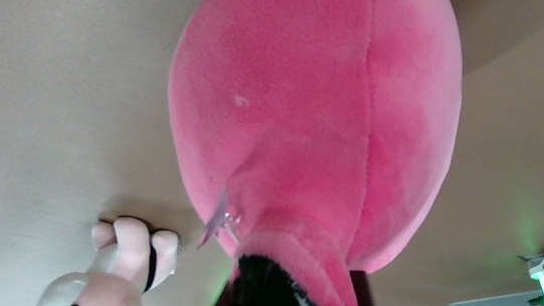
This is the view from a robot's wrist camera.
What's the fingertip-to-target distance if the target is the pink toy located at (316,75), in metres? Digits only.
0.090
